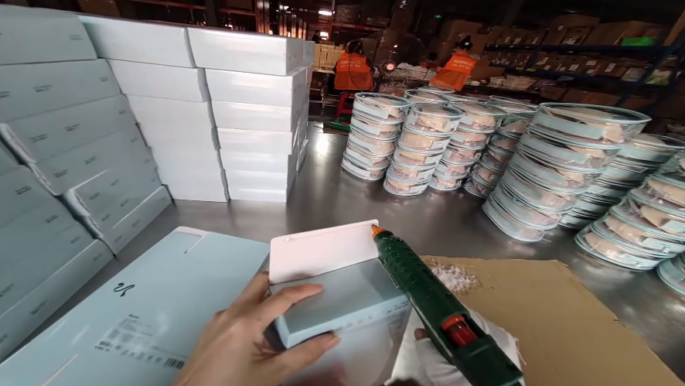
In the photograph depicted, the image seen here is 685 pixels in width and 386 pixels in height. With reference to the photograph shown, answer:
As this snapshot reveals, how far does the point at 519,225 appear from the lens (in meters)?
0.610

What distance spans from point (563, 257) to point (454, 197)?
313 mm

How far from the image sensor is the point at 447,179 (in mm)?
746

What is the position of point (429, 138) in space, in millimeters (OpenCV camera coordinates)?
(211, -175, 575)

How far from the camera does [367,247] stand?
0.320 m

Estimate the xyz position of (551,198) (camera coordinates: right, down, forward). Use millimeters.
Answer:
(435, 14, 519)

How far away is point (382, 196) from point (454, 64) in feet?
10.947

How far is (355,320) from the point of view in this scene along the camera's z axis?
251mm

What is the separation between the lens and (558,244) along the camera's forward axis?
2.266ft

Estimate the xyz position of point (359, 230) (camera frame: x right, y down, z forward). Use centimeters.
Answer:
(2.0, 5.7, 30.9)

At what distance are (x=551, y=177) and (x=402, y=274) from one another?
45.8 cm

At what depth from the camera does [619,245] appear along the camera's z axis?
22.04 inches

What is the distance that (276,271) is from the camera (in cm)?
26.7

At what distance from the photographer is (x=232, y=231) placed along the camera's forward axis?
27.66 inches

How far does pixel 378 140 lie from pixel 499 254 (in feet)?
1.566

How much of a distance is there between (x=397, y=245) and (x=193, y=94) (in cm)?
42.7

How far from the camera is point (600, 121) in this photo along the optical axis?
385mm

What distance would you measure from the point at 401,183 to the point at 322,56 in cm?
379.9
